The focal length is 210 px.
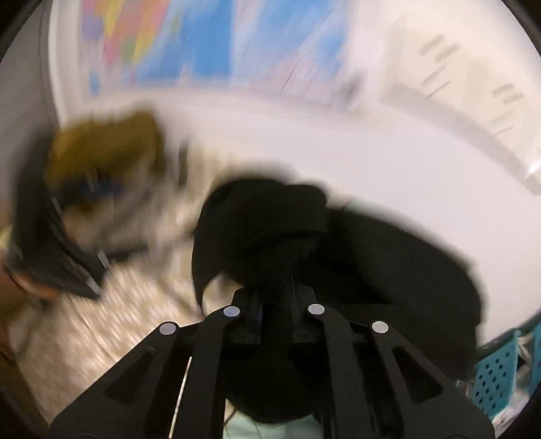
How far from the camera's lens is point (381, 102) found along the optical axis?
16.7 cm

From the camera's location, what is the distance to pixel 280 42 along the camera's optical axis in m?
0.17

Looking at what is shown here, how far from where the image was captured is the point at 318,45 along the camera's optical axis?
6.19 inches

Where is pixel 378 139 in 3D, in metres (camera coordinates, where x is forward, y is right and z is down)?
(0.194, 0.118, -0.088)

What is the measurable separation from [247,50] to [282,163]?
164mm

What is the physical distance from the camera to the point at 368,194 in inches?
9.26

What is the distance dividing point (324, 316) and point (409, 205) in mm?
211

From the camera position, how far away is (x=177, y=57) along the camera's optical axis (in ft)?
0.78

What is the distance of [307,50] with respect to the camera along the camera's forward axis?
0.17 m

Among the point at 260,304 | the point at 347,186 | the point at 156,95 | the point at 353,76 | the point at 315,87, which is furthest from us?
the point at 156,95

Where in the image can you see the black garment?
[267,236]

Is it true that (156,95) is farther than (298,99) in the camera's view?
Yes

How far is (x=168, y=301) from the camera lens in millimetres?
171

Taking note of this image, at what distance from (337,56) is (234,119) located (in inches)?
6.84

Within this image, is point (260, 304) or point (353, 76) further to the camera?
point (353, 76)

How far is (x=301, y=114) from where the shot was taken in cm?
22.5

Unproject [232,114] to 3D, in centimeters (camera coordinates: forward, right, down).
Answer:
(27.4, -5.5, -15.3)

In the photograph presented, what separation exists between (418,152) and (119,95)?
655mm
